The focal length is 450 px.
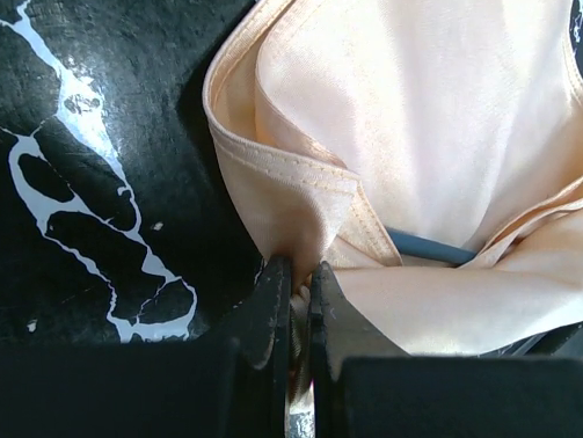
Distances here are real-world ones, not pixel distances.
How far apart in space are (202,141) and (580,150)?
23.3 centimetres

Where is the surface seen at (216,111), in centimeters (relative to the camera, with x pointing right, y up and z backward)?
(-2.1, 3.0, -12.8)

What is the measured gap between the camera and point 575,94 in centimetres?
24.6

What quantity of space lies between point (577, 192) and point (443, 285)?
0.424 ft

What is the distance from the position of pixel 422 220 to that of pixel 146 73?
13.3cm

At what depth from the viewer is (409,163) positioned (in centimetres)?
18.4

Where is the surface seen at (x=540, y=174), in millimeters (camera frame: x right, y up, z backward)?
(140, 25, -246)

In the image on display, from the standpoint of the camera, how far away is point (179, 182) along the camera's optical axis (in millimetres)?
128

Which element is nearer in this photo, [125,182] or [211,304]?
[125,182]

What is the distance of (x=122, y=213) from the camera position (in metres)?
0.12

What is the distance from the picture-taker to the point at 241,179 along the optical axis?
13.0 centimetres

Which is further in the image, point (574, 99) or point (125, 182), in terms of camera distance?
point (574, 99)

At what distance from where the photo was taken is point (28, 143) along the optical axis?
0.10m

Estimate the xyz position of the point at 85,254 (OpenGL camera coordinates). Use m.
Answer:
(-0.053, -0.009, -0.119)

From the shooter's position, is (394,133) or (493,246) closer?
(394,133)

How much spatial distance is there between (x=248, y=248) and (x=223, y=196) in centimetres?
2.1

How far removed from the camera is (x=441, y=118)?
7.38 inches

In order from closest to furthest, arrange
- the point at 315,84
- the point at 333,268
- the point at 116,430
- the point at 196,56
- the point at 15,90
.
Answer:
the point at 116,430 < the point at 15,90 < the point at 196,56 < the point at 315,84 < the point at 333,268

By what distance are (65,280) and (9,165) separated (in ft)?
0.10

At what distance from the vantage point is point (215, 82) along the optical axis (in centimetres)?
12.4

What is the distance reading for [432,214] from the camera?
0.20 m

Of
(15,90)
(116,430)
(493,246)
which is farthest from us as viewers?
(493,246)
